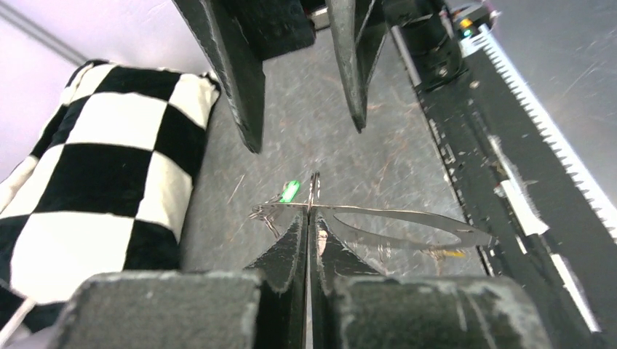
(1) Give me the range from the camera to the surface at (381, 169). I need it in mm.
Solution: 478 millimetres from the camera.
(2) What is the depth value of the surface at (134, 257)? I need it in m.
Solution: Depth: 0.535 metres.
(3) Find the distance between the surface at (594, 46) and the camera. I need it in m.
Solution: 0.385 metres, roughly.
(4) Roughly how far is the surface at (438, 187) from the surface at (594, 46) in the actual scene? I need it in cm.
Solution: ~25.5 centimetres
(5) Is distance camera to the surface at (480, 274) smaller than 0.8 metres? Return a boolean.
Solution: True
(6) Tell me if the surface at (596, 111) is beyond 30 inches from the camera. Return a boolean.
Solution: False
